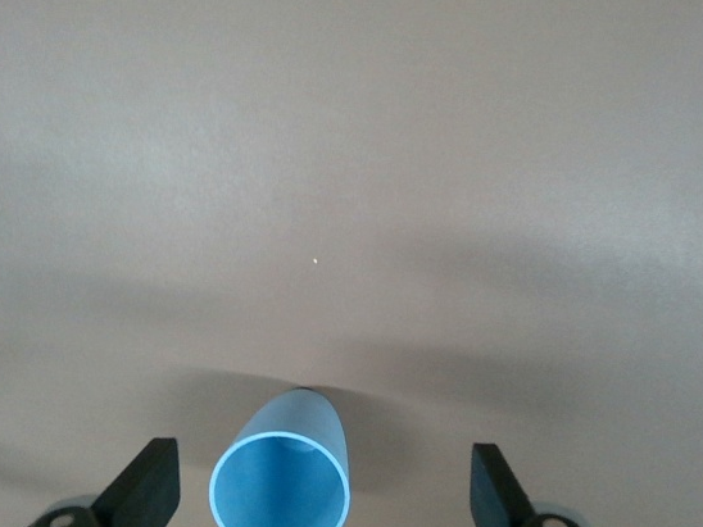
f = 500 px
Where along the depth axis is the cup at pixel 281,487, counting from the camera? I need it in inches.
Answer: Approximately 13.3in.
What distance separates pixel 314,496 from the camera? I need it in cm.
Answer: Approximately 32.8cm.
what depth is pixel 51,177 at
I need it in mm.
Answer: Approximately 359mm.
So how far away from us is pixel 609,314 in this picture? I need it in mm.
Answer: Approximately 365mm.
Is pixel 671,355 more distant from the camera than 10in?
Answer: Yes.
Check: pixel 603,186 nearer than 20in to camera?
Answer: Yes.
